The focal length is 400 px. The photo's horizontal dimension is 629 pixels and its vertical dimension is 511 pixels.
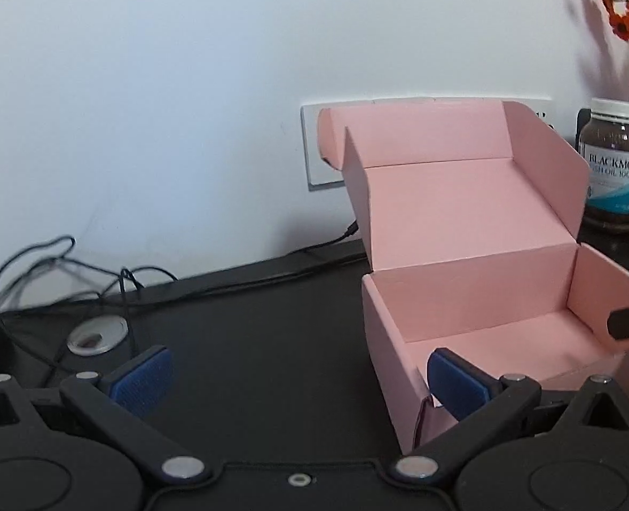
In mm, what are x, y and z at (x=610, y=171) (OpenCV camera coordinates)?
(352, -99, 370)

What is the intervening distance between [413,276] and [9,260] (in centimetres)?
41.0

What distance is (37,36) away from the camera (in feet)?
0.945

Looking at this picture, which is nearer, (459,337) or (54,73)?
(459,337)

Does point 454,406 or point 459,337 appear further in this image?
point 459,337

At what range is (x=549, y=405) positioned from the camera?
82 mm

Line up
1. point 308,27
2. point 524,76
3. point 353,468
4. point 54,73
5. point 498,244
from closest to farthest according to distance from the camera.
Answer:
point 353,468 < point 498,244 < point 54,73 < point 308,27 < point 524,76

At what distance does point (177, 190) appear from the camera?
39.3 cm

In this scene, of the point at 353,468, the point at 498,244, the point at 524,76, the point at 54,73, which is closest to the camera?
the point at 353,468

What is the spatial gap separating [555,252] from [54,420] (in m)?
0.291

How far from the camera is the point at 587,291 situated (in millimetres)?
237

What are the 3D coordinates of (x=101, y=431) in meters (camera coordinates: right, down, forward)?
(-0.043, 0.036, 0.066)

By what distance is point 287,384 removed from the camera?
0.245m

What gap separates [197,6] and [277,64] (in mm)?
107

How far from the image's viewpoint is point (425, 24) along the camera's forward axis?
42.2cm

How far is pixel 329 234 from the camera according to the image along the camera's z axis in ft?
1.515

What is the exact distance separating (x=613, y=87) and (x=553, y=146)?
0.569m

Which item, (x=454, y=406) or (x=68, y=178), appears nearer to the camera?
(x=454, y=406)

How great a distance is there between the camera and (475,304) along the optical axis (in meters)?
0.248

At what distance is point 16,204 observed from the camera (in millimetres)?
334

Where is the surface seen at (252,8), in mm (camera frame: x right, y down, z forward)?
(-62, -259, 357)

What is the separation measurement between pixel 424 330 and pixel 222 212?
0.838 ft

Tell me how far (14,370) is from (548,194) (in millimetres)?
458
